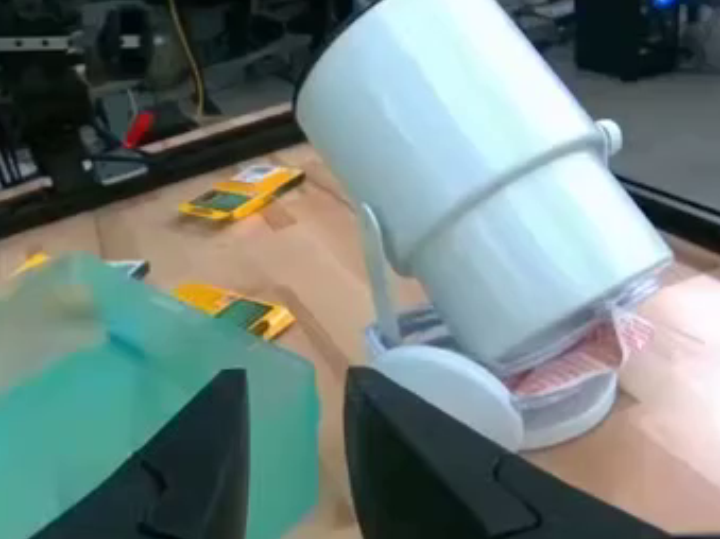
[request] For the spot at pixel (202, 136) and the spot at pixel (35, 376), which is farther from the camera?
[reply] In this photo, of the spot at pixel (202, 136) and the spot at pixel (35, 376), the more distant one is the spot at pixel (202, 136).
[request] For the spot at pixel (139, 480) and the spot at pixel (534, 3), which is farther from the camera?
[reply] In this photo, of the spot at pixel (139, 480) and the spot at pixel (534, 3), the more distant one is the spot at pixel (534, 3).
[request] For the spot at pixel (283, 1) and the spot at pixel (606, 438), which is farther from the camera?
[reply] In this photo, of the spot at pixel (283, 1) and the spot at pixel (606, 438), the more distant one is the spot at pixel (283, 1).
[request] How much is the distance from the spot at pixel (139, 480) to the spot at pixel (283, 1)?
[reply] The distance separating the spot at pixel (139, 480) and the spot at pixel (283, 1) is roughly 5277 mm.
[request] What's the camera depth reading for the spot at pixel (650, 175)?
[reply] The distance from the camera to the spot at pixel (650, 175) is 2640 mm.
[request] Estimate, in the real 3D scene, the distance from the spot at pixel (35, 376) to the spot at pixel (534, 3).
[reply] A straight line from the spot at pixel (35, 376) to the spot at pixel (534, 3) would be 4968 mm long.
[request] Between the spot at pixel (606, 438) and the spot at pixel (650, 175), how far is it?
[reply] The spot at pixel (606, 438) lies at a distance from the spot at pixel (650, 175) of about 2512 mm.
